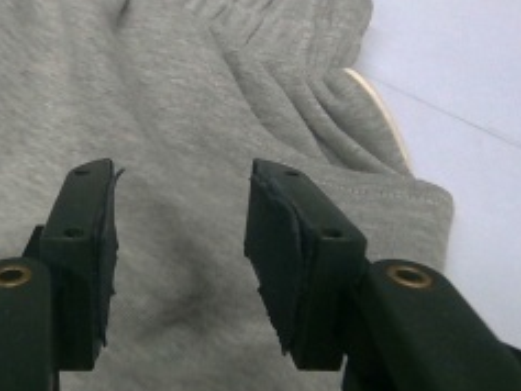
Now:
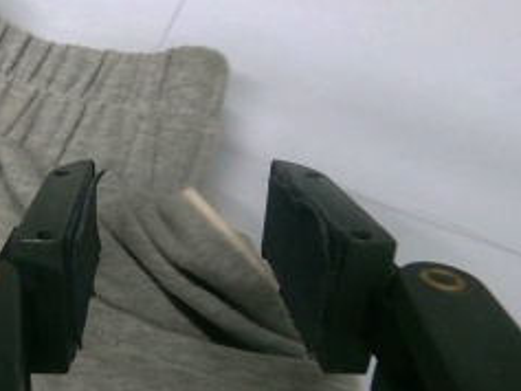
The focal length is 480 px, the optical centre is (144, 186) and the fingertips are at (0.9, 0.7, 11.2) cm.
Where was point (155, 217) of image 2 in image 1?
[320, 81]
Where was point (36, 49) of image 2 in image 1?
out of view
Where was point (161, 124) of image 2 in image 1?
[323, 32]
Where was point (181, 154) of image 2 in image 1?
[338, 51]
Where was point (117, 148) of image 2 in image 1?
[288, 44]
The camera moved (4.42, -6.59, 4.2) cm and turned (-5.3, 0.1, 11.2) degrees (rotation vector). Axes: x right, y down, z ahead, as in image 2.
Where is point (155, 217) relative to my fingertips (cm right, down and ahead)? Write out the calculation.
In image 1: (320, 81)
Lens distortion: small
With the camera's turn undone = (320, 81) rotated by (5.3, -0.1, -11.2) degrees = (295, 0)
Disparity in y = 0 - 217 = -217 px
Pixels from centre = 0 - 186 = -186 px
Depth = (focal length * move down - pixels from centre * move ahead) / disparity = (480 * (-6.59) - (-186) * 4.2) / (-217) = (-3163.2 - (-781.2)) / (-217) = -2382 / (-217) = 11.0 cm
Right of the camera = (x - centre x) * depth / focal length = (155 - 144) * 11.0 / 480 = 0.3 cm
Down from the camera = (y - centre y) * depth / focal length = (217 - 186) * 11.0 / 480 = 0.7 cm
Offset = (right, down, depth) - fingertips = (0.3, 0.7, 11.0) - (0.9, 0.7, 11.2) = (-0.6, 0.0, -0.2) cm
Between the fingers? yes
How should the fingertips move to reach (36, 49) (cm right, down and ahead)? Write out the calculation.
In image 1: out of view, so can't triangulate
Depth ~ 14.5 cm
Right of the camera = (x - centre x) * depth / focal length = (36 - 144) * 14.5 / 480 = -3.3 cm
Down from the camera = (y - centre y) * depth / focal length = (49 - 186) * 14.5 / 480 = -4.1 cm
Offset = (right, down, depth) - fingertips = (-3.3, -4.1, 14.5) - (0.9, 0.7, 11.2) = (-4.2, -4.8, 3.3) cm
Between the fingers? no
